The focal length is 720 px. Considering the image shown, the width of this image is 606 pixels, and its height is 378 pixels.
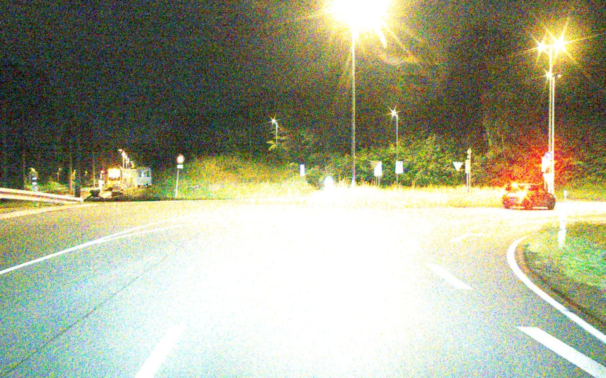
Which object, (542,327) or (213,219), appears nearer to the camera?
(542,327)

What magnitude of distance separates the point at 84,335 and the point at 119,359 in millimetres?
914

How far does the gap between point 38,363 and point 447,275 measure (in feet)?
25.8

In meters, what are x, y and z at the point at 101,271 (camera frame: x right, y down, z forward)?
(-3.18, 1.24, 11.41)

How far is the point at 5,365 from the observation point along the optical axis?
576 centimetres

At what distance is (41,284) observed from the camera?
32.2ft

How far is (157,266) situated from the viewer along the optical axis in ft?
39.4

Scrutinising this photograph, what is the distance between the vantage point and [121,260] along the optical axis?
12829mm

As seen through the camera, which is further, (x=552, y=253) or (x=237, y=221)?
(x=237, y=221)

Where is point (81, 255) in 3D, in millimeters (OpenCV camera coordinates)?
(-4087, 1174, 13304)

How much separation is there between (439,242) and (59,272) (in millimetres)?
10939

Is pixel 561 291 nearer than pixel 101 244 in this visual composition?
Yes

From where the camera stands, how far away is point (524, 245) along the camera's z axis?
19186 millimetres

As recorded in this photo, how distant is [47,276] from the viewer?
420 inches

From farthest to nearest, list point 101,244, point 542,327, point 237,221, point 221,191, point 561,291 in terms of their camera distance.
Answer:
point 221,191 → point 237,221 → point 101,244 → point 561,291 → point 542,327

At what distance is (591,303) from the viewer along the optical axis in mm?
9992

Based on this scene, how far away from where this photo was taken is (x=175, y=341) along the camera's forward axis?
6749mm

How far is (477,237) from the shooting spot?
870 inches

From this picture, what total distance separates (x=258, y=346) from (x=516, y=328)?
9.24 feet

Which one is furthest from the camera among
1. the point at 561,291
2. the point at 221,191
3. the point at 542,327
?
the point at 221,191

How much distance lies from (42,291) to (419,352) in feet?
16.9

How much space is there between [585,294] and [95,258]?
828 cm

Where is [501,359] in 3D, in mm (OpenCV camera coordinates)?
(1726, 1416, 6272)
